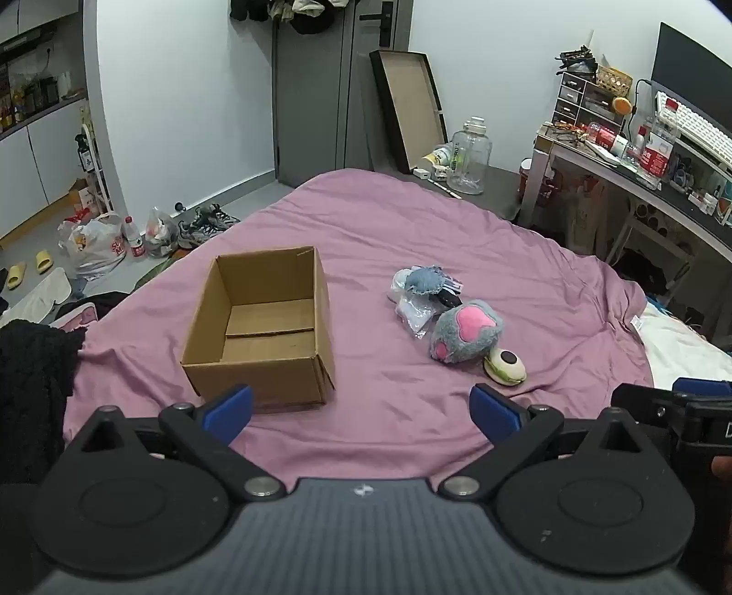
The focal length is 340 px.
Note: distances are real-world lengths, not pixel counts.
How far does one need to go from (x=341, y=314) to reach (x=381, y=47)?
45.66 inches

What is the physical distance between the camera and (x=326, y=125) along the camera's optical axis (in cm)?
142.2

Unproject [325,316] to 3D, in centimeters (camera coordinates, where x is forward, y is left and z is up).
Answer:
(40.7, 4.5, -1.3)

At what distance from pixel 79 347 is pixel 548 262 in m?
0.85

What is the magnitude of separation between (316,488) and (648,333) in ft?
2.32

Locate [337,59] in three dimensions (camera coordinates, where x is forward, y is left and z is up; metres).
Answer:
(1.176, 0.108, 1.056)

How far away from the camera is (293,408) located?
37.0 cm

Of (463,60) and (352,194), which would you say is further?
(463,60)

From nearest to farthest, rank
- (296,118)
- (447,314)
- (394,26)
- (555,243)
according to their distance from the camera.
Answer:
1. (447,314)
2. (555,243)
3. (394,26)
4. (296,118)

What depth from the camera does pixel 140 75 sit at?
870 mm

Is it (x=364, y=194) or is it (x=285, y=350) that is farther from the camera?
(x=364, y=194)

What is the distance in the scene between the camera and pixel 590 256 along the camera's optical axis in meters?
0.62

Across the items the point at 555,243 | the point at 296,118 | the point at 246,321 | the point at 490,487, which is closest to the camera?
the point at 490,487

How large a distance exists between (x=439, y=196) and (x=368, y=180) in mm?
181

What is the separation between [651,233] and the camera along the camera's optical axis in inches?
27.83

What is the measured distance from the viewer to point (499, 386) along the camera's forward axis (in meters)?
0.40

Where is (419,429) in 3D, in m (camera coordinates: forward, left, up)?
(0.360, -0.063, -0.138)

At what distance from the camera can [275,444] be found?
329 mm

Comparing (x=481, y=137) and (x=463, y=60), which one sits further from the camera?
(x=463, y=60)

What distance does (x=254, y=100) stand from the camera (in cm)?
140.1

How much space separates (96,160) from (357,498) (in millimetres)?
1714

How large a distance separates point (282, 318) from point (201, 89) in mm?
1304

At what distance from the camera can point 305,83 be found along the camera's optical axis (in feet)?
4.37
